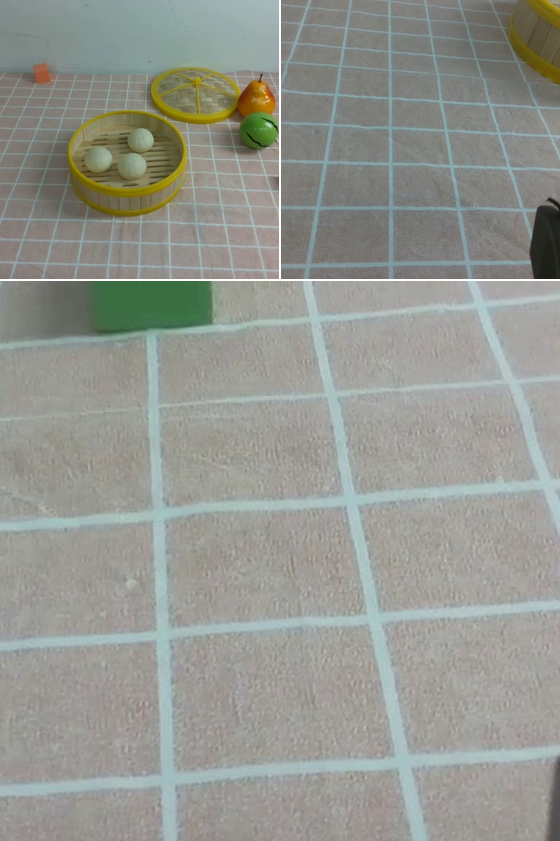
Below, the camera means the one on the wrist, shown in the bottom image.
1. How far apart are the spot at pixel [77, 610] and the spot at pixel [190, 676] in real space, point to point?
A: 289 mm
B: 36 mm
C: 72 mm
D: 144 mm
B
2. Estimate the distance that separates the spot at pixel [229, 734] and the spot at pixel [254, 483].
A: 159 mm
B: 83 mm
B
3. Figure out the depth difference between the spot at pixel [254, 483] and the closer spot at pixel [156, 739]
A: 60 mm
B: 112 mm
A
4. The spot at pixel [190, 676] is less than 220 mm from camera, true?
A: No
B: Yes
A
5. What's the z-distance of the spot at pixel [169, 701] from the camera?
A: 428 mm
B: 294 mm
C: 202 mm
B
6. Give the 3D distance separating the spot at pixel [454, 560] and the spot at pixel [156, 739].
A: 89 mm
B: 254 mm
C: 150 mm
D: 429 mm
A
